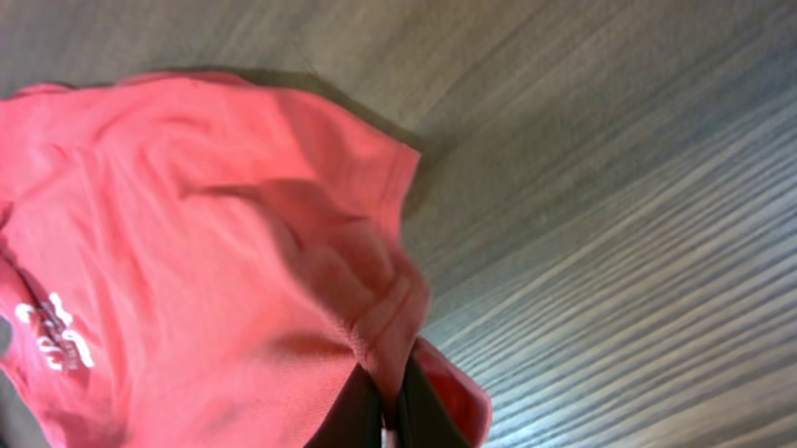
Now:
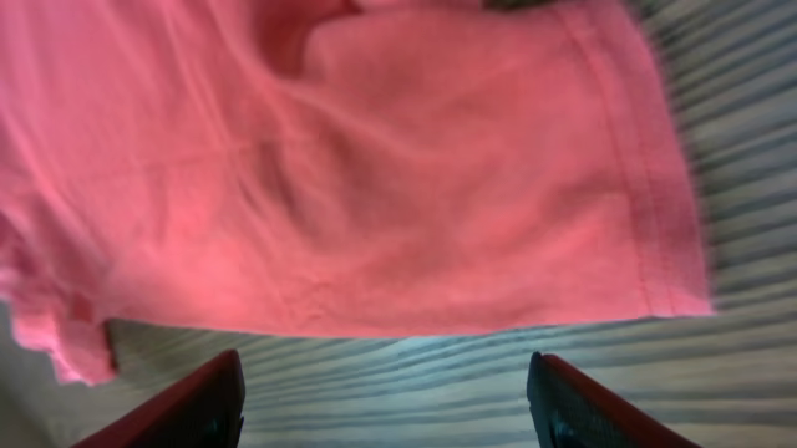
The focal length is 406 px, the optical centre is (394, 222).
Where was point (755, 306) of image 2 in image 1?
[607, 414]
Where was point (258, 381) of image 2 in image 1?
out of view
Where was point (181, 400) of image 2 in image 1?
on the gripper
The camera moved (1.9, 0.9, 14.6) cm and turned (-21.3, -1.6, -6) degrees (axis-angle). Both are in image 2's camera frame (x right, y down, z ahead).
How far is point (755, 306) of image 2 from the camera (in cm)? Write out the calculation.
In image 1: (607, 414)
Lens distortion: small
Corrected for the turn = (607, 414) rotated by (21.3, 1.6, 6) degrees = (587, 271)
Shift in x = 587 - 755 = -168 px
Pixels from centre = 587 - 394 = 193 px
Depth = (focal length * move right - pixels from centre * move ahead) / shift = (406 * 1.9 - 193 * 14.6) / (-168) = (771.4 - 2817.8) / (-168) = -2046.4 / (-168) = 12.2 cm
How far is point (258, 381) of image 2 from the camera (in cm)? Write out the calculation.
In image 1: out of view, so can't triangulate
Depth by eye ≈ 28.6 cm
